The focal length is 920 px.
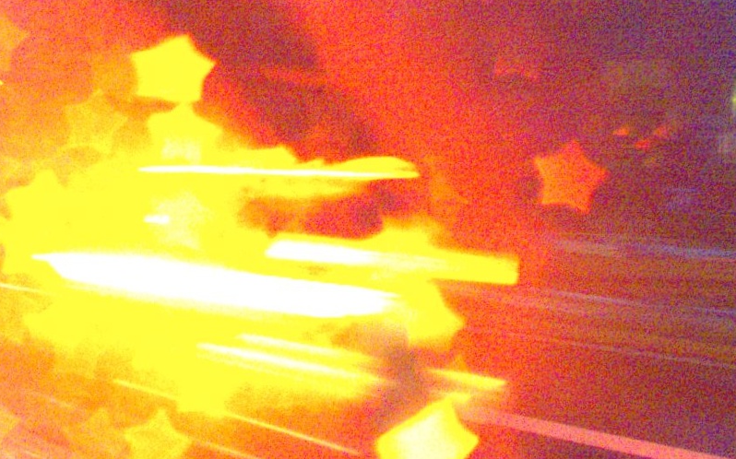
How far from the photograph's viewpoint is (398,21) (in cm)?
2375

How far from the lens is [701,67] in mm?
52121

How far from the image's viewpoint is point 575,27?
24.4 metres

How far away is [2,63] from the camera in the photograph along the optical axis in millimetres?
37343

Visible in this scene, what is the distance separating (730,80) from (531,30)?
43.0 meters

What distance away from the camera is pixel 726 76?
184 feet

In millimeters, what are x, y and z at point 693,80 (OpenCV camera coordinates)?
(16912, -7785, 50902)

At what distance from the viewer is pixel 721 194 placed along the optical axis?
244ft

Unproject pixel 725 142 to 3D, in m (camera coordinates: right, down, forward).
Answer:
(19.84, -4.99, 55.01)

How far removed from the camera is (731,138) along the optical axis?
182ft

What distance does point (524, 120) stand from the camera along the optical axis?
80.0ft

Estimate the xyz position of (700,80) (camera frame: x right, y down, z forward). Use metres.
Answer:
(17.49, -7.87, 51.47)

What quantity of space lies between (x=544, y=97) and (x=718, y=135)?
32219 millimetres

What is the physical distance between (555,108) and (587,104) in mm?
789

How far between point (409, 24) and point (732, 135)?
119 ft

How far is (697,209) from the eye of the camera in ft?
221

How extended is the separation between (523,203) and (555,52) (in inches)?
167
